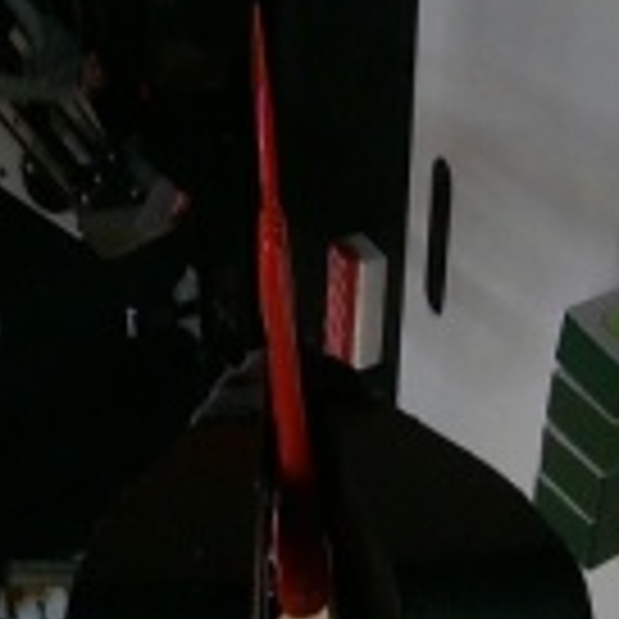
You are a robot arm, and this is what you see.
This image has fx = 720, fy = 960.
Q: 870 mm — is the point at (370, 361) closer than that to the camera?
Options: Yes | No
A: Yes
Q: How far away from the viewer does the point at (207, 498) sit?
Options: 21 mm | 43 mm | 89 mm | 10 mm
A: 89 mm
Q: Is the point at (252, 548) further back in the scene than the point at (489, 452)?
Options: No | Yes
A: No
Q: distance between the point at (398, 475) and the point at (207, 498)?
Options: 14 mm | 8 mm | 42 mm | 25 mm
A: 25 mm
